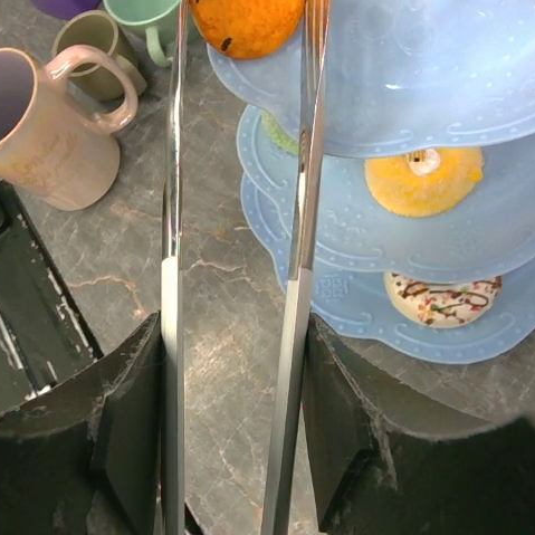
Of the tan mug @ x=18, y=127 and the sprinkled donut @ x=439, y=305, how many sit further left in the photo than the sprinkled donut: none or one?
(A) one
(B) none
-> A
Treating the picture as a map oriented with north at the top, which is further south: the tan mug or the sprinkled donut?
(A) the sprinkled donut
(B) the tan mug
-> A
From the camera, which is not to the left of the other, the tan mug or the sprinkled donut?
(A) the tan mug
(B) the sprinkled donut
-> B
